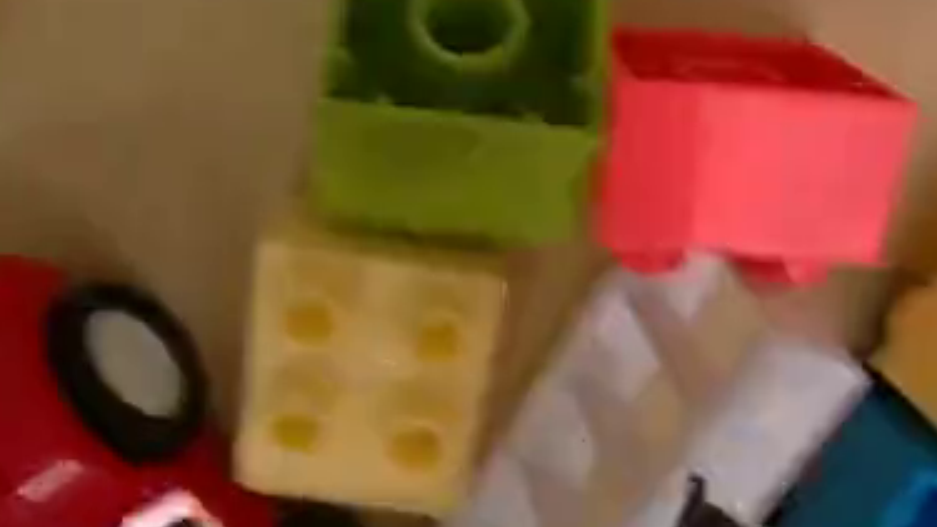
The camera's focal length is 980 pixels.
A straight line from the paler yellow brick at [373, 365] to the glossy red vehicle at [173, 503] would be 0.034 m long.
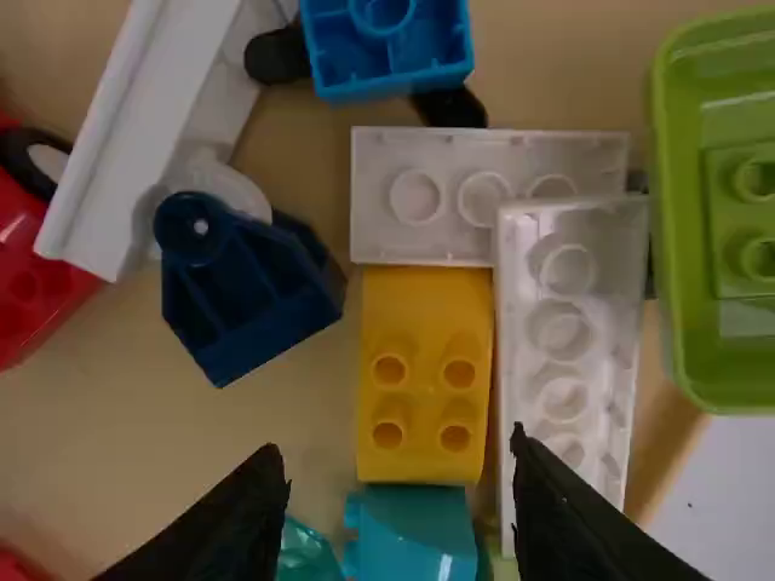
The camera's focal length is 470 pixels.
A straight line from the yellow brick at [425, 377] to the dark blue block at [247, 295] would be 0.046 m long.
